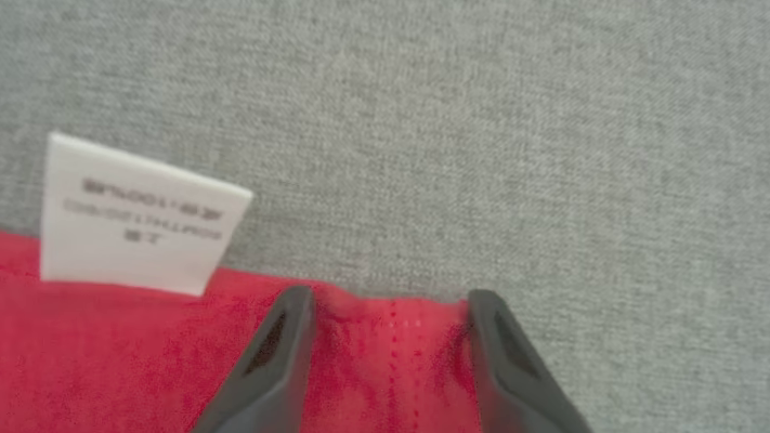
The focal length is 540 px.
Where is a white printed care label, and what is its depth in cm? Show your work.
Position in the image: (141, 218)
Edge pixels: (44, 204), (222, 255)
Apparent span = √((222 − 44)² + (255 − 204)²) = 185 px
Actual span ≈ 2.7 cm
Depth = focal length × actual span ÷ apparent span = 540 × 2.7 ÷ 185 = 7.9 cm
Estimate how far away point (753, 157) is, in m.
0.13
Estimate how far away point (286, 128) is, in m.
0.11
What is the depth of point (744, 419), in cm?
11.7
